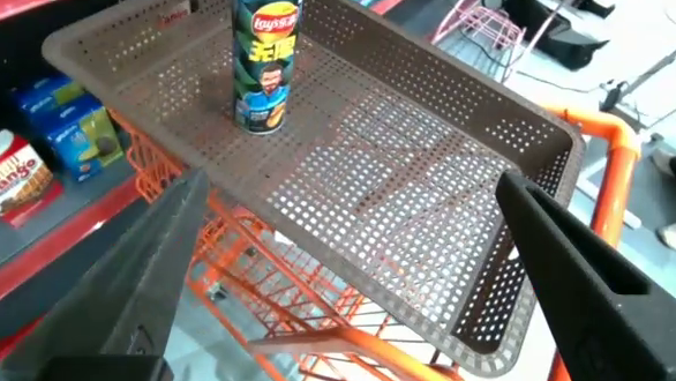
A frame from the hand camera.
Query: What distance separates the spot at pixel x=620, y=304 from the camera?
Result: About 76 mm.
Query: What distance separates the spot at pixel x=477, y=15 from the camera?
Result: About 1689 mm.
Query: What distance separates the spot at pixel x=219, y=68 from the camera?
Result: About 501 mm.
